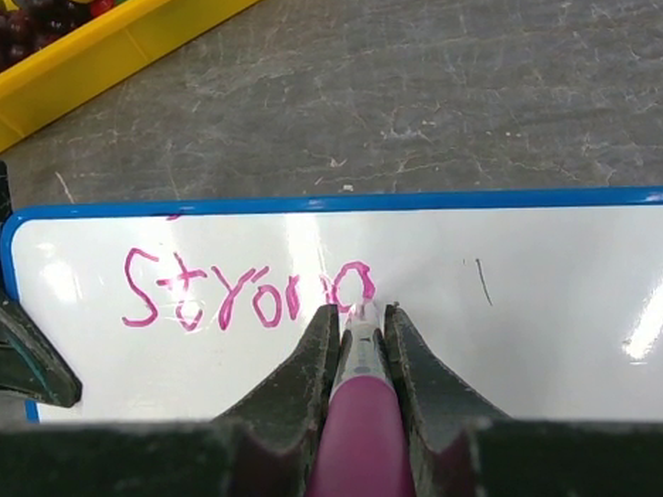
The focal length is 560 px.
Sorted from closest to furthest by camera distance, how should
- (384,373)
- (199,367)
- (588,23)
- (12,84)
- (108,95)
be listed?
(384,373) → (199,367) → (588,23) → (12,84) → (108,95)

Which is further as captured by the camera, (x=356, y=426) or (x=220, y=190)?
(x=220, y=190)

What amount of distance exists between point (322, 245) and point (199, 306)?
0.060 m

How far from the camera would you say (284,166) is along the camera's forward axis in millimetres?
417

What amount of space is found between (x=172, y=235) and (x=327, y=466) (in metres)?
0.173

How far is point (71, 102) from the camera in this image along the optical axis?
0.497 meters

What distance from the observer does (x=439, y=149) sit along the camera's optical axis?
1.270ft

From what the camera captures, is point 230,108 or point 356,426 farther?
point 230,108

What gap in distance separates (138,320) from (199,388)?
3.9 cm

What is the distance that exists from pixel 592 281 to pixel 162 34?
1.411 feet

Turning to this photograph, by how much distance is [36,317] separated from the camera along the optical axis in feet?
0.842

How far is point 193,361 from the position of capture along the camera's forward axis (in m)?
0.236

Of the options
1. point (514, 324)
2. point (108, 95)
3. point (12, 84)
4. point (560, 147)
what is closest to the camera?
point (514, 324)

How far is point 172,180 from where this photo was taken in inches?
17.28

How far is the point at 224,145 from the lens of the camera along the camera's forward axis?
0.442 metres

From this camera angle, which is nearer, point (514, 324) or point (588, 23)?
point (514, 324)

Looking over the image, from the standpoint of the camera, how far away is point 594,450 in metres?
0.033

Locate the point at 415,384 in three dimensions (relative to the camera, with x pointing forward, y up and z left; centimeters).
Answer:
(9.3, -2.3, -1.4)

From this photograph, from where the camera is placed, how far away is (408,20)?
45.4 cm

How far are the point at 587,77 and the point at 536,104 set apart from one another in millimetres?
43

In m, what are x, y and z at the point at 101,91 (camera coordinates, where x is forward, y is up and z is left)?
(0.505, 0.139, 0.203)

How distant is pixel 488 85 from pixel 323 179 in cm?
14.0

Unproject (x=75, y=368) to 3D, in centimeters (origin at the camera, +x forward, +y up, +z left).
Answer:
(25.5, -5.4, 11.4)
